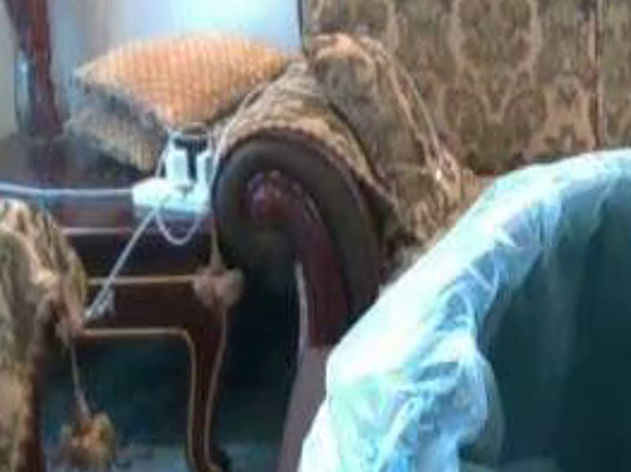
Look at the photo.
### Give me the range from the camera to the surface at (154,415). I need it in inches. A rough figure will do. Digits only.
76

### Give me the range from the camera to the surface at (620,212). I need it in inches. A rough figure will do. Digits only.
9

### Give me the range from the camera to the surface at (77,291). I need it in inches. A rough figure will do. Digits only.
51

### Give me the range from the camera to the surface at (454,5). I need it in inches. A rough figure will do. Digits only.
79

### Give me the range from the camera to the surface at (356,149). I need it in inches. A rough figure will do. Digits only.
64

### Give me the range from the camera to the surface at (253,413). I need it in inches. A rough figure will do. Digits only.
74

